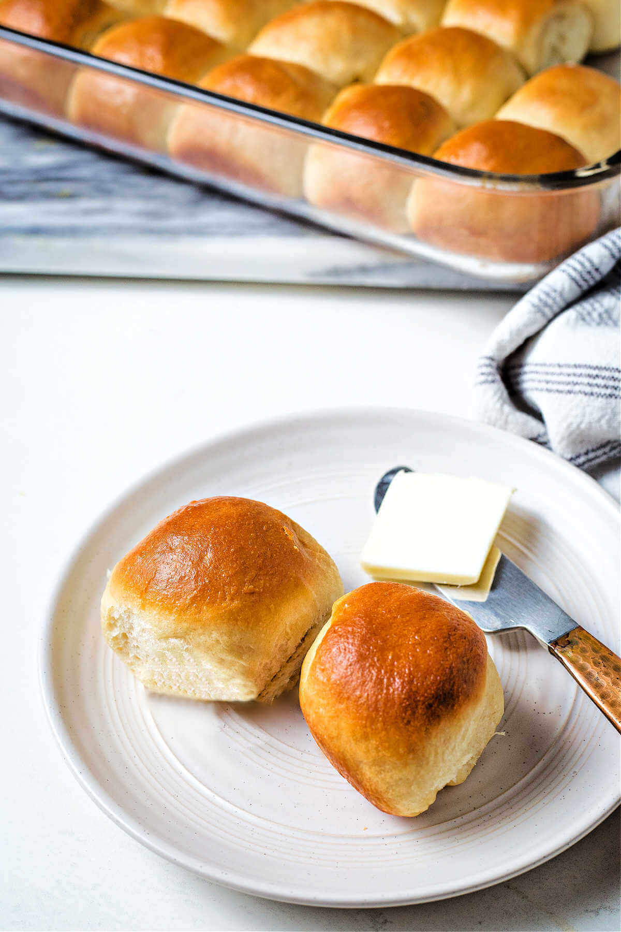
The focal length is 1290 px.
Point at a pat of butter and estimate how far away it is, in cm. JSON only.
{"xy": [435, 528], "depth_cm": 39.3}
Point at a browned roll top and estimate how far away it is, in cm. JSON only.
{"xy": [219, 563], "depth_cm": 35.4}
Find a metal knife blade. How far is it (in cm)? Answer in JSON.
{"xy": [504, 595], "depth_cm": 37.7}
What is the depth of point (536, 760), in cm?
34.4
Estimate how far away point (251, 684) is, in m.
0.354
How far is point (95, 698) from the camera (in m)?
0.366
